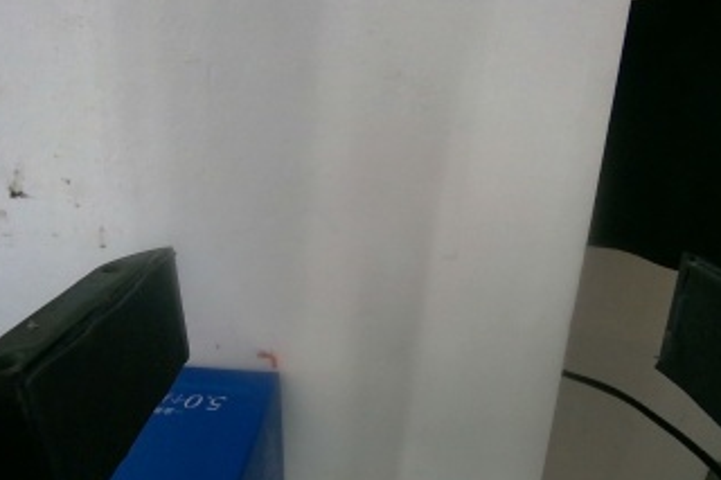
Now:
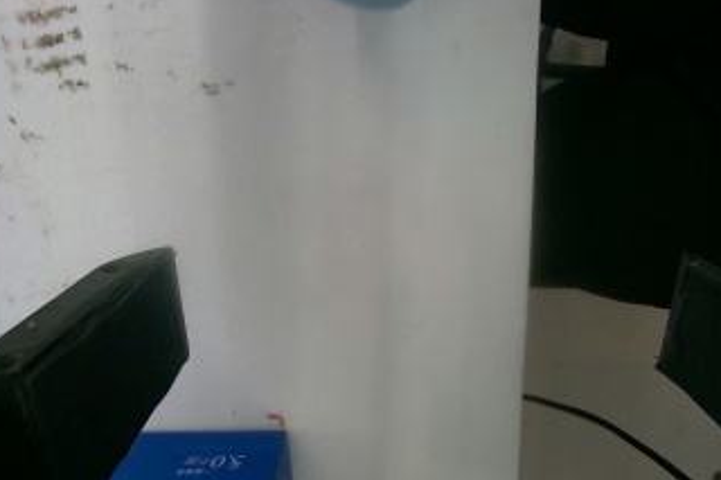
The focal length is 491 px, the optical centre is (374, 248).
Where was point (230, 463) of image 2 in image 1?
[208, 404]
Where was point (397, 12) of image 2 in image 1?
out of view
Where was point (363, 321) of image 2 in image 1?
[381, 248]
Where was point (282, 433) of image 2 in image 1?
[274, 376]
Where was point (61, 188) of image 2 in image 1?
[14, 47]
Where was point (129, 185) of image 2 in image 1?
[100, 51]
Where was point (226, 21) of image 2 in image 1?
out of view
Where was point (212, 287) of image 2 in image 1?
[199, 191]
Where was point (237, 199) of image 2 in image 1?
[236, 79]
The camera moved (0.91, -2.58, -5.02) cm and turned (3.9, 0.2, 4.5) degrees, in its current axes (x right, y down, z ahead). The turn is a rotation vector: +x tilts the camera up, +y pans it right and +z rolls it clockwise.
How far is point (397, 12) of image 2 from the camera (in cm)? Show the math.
Same point in image 1: out of view, so can't triangulate
Estimated depth ≈ 23.6 cm
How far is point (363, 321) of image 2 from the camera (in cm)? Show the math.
Same point in image 1: (381, 248)
Lens distortion: small
With the camera's turn undone = (381, 248) rotated by (-3.9, -0.2, -4.5) degrees = (381, 281)
Parallax in y = 281 - 321 = -40 px
Pixels from centre = 281 - 248 = 33 px
Depth = (focal length × move down - pixels from centre × move ahead) / parallax = (491 × (-2.58) - 33 × (-5.02)) / (-40) = (-1266.78 - (-165.66)) / (-40) = -1101.12 / (-40) = 27.5 cm
